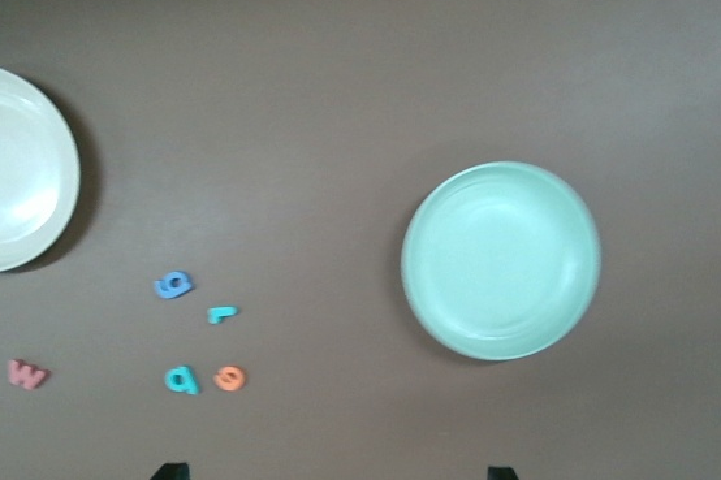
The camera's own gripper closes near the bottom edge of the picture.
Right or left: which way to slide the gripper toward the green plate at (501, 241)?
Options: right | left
right

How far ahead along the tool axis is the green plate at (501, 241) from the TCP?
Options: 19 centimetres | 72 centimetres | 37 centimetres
37 centimetres

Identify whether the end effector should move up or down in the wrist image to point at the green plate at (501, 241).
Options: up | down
up

